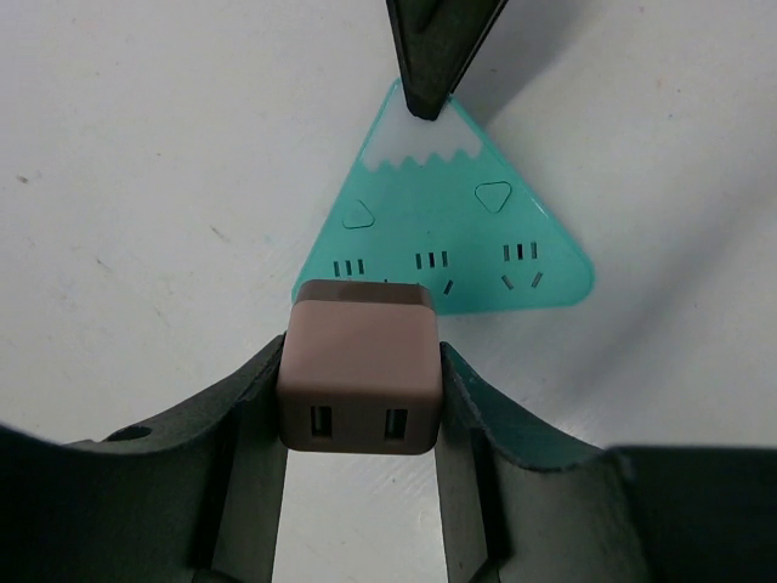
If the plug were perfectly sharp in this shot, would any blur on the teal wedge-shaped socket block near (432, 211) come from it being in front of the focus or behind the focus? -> Behind the focus
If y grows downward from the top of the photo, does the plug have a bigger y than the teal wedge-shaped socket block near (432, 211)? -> Yes
